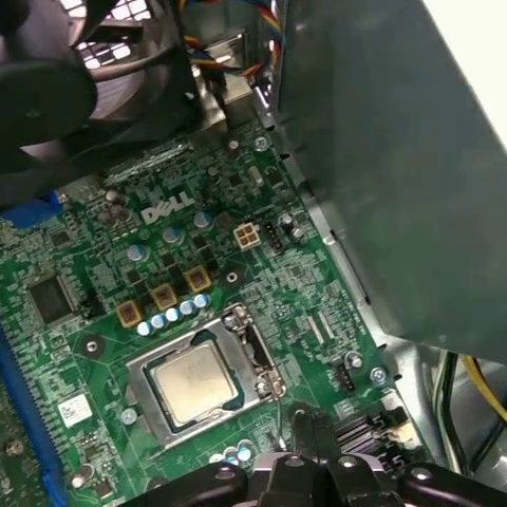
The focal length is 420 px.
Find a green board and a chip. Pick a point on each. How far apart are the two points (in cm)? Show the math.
Green board: pixel (289, 284), depth: about 21.1 cm
Chip: pixel (48, 293), depth: about 20.1 cm
Difference in the image plane: about 11.7 cm
Depth difference = 21.1 - 20.1 = 1.0 cm
Distance = sqrt(difference in the image plane^2 + depth difference^2) = sqrt(11.7^2 + 1.0^2) = 11.7 cm
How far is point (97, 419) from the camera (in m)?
0.198
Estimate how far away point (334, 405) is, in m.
0.207
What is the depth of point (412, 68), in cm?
9.0
